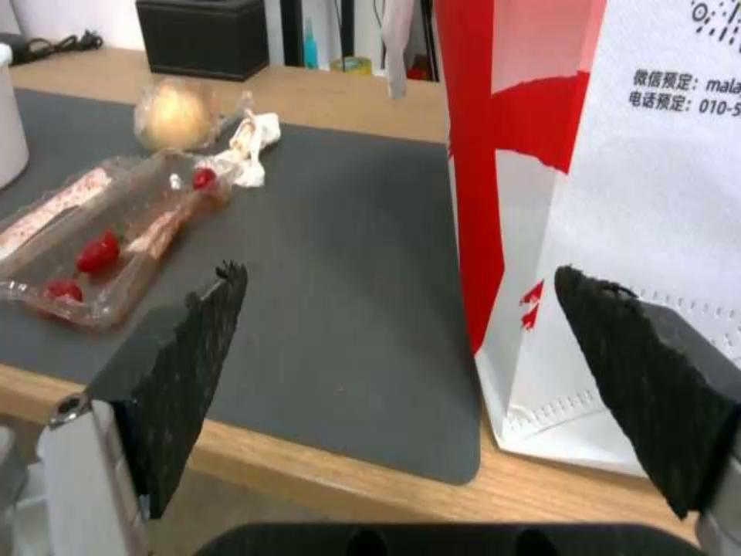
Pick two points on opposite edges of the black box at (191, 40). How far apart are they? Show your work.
True span ≈ 22.6 cm
Edge pixels: (144, 40), (266, 40)
Span in pixels = 266 - 144 = 122 px
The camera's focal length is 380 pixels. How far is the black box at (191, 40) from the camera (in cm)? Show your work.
Depth = focal length * true span / span in pixels = 380 * 22.6 / 122 = 70.4 cm
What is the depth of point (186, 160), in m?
0.423
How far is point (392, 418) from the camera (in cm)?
23.7
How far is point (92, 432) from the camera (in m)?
0.063
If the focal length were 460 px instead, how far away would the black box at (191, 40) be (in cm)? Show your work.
Depth = focal length * true span / span in pixels = 460 * 22.6 / 122 = 85.2 cm
